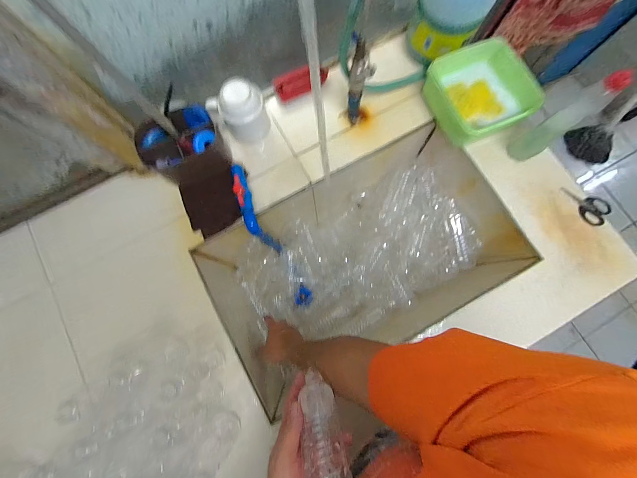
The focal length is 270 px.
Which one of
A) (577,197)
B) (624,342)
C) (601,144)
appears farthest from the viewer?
(601,144)

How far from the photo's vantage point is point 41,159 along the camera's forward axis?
53.2cm

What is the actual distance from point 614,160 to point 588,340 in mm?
1130

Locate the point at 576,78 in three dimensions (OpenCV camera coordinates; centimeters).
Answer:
(156.9, -97.5, 164.9)

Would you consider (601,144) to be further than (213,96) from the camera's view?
Yes

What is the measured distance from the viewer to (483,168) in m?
0.64

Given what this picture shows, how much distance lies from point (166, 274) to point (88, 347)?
0.20 metres

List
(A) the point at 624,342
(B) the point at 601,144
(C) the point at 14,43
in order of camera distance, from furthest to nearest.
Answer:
1. (B) the point at 601,144
2. (A) the point at 624,342
3. (C) the point at 14,43

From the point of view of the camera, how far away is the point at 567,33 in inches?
49.69

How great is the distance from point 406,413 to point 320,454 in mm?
123

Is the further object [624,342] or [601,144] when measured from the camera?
[601,144]

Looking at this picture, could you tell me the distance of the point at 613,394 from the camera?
141mm

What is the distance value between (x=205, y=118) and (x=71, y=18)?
0.21 m

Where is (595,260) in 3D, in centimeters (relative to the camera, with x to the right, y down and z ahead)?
(60.0, 4.6, 58.8)

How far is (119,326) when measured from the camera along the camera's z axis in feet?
1.93

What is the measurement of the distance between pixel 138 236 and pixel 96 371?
286mm

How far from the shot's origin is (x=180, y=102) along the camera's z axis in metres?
0.54

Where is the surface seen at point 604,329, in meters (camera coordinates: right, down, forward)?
(1.518, 0.482, 1.441)

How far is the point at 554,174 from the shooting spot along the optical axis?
2.048 feet

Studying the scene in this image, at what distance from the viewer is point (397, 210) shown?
80.5cm

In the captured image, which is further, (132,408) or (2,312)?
(2,312)

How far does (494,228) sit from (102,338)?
3.033 feet

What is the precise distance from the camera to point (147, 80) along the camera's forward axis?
48.8 cm
